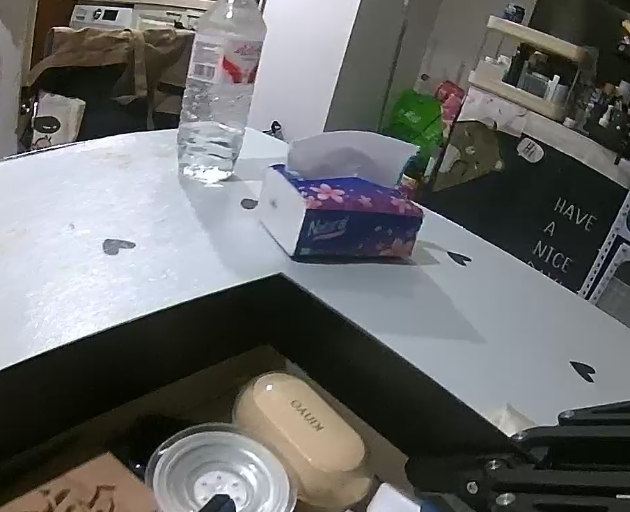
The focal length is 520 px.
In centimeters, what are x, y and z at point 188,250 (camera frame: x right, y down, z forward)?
(-9.8, -0.7, 40.1)

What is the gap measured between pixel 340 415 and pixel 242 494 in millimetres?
60

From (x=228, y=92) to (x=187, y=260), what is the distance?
20.2 cm

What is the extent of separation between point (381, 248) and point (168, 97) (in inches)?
36.80

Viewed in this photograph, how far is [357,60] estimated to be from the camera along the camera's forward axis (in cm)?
175.9

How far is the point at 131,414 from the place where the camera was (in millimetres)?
213

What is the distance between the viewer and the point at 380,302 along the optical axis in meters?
0.394

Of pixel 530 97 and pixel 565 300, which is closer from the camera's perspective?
pixel 565 300

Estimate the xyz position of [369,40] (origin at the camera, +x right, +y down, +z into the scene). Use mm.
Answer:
(185, -783, 1744)

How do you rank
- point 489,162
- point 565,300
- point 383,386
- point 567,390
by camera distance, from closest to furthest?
point 383,386, point 567,390, point 565,300, point 489,162

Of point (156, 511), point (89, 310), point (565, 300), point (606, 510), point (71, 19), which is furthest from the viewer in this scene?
point (71, 19)

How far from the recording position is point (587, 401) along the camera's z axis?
34.9 cm

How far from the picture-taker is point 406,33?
73.49 inches

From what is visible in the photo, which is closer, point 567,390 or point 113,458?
point 113,458

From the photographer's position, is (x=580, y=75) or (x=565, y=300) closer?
(x=565, y=300)

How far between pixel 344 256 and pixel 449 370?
0.488ft

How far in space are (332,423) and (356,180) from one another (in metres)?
0.273

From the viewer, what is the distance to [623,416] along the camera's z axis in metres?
0.181

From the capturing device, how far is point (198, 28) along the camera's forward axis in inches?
18.93

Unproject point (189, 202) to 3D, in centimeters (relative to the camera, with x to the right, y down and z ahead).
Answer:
(-11.6, -5.3, 48.0)

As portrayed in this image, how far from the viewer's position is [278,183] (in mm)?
441

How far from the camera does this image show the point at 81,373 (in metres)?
0.187

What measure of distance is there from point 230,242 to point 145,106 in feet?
2.848
